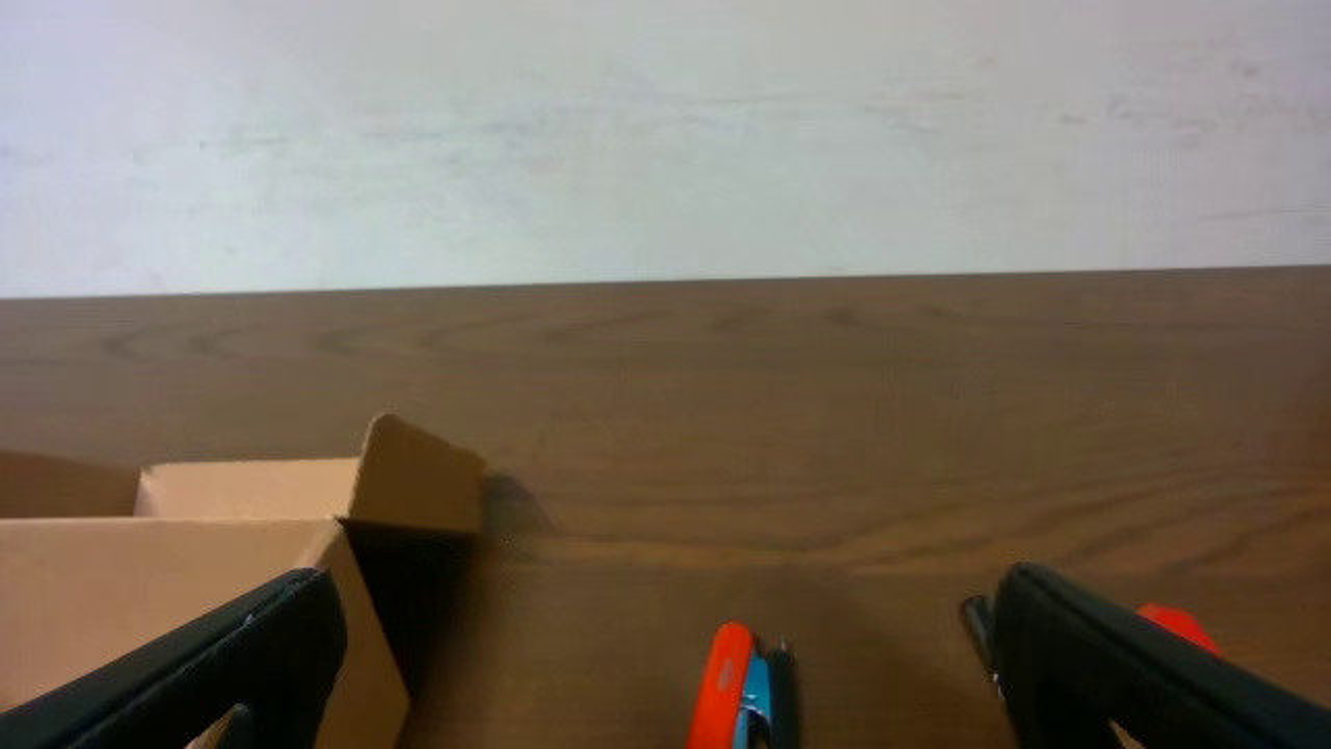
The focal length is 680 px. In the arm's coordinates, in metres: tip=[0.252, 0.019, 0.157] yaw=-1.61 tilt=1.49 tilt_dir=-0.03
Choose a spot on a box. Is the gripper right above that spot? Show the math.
Box: pixel (136, 548)
Going straight down, the gripper lands: below the image
Gap right in the image ≈ -0.180 m
Gap up in the image ≈ 0.098 m
Image right, in the arm's axes = (cos(yaw), sin(yaw)) = (cos(-1.61), sin(-1.61)) = (-0.039, -0.999)
Image up, in the arm's axes = (-sin(yaw), cos(yaw)) = (0.999, -0.039)
Move = gap right * image right + gap up * image up = -0.180 * (-0.039, -0.999) + 0.098 * (0.999, -0.039) = (0.105, 0.176) m
Goal = tip + move = (0.252, 0.019) + (0.105, 0.176) = (0.357, 0.195) m
Length of the move = sqrt(0.105^2 + 0.176^2) = 0.205 m
Lined up (within 0.02 m)? 0.205 >= 0.02, so no
